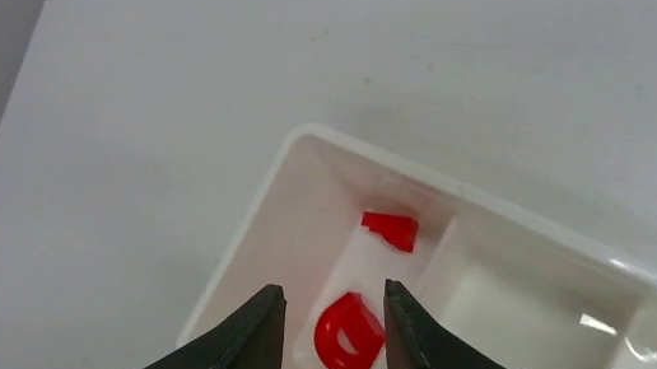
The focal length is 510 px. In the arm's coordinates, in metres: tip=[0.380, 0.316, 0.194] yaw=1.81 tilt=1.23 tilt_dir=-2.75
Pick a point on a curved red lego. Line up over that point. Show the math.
Curved red lego: at (352, 335)
Where the gripper would land: (454, 343)
Gap right in the picture: about -0.054 m
Gap up in the picture: about 0.006 m
Picture right, in the arm's axes = (cos(yaw), sin(yaw)) = (cos(1.81), sin(1.81)) = (-0.237, 0.972)
Picture up, in the arm's axes = (-sin(yaw), cos(yaw)) = (-0.972, -0.237)
Move = gap right * picture right + gap up * picture up = -0.054 * (-0.237, 0.972) + 0.006 * (-0.972, -0.237) = (0.007, -0.054) m
New position = tip + move = (0.380, 0.316) + (0.007, -0.054) = (0.387, 0.262) m
Distance to move = sqrt(0.007^2 + (-0.054)^2) = 0.054 m
Lined up before the move (within 0.02 m)? 0.054 >= 0.02, so no
